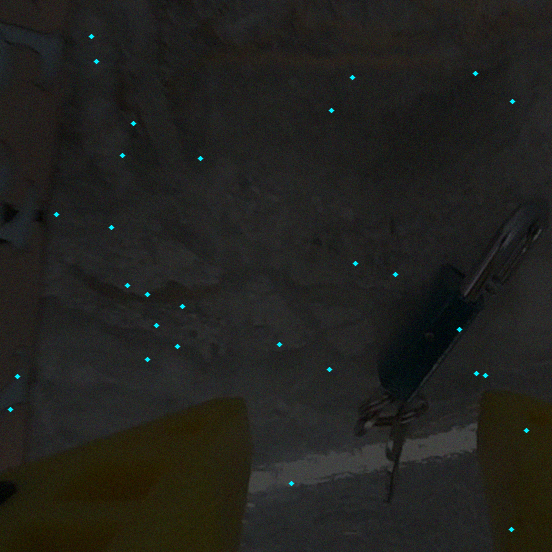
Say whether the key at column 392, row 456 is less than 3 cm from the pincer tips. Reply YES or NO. NO
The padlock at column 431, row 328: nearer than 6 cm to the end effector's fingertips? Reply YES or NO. YES
